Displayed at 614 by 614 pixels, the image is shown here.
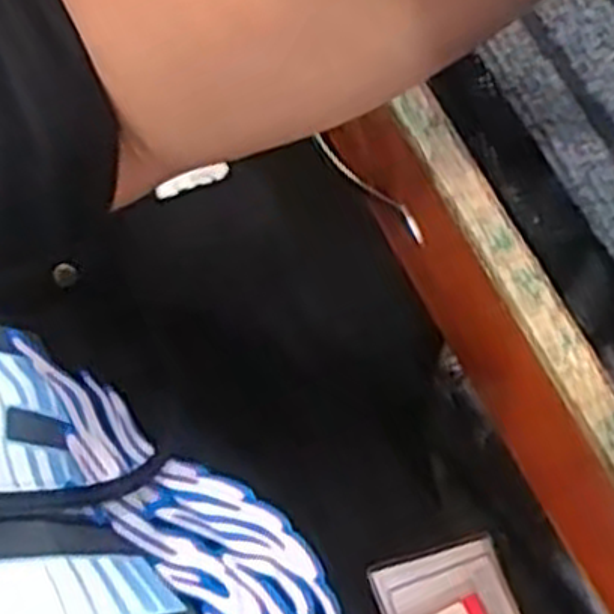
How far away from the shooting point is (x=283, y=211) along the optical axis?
606 millimetres

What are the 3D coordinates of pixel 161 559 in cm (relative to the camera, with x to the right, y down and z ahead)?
(-4.0, 7.0, 30.8)

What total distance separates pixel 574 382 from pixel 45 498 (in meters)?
0.185

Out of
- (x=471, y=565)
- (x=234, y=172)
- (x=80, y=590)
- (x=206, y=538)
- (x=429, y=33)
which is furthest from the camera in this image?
(x=234, y=172)

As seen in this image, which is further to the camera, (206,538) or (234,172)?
(234,172)

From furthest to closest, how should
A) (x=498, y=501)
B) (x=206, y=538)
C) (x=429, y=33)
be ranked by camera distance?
(x=498, y=501), (x=206, y=538), (x=429, y=33)

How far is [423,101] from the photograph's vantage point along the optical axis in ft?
1.327

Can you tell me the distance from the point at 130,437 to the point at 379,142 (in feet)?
0.769

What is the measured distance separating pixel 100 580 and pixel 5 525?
0.032 meters

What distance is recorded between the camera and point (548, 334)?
1.221ft

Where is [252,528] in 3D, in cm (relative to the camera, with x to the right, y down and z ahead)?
(-1.7, 7.0, 34.7)

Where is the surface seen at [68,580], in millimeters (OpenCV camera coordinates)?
(-56, 65, 266)

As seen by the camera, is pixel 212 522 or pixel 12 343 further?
pixel 212 522

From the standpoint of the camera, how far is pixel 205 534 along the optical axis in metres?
0.333

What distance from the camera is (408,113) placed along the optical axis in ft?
1.324

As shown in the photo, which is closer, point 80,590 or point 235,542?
point 80,590

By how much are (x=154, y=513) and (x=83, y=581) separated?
0.186ft

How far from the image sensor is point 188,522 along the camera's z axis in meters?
0.334

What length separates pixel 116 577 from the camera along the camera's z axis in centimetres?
28.1

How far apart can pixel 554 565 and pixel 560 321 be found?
2.018 feet

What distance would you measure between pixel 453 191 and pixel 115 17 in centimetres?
16.4

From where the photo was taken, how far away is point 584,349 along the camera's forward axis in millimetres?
371

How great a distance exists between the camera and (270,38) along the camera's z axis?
0.798 ft
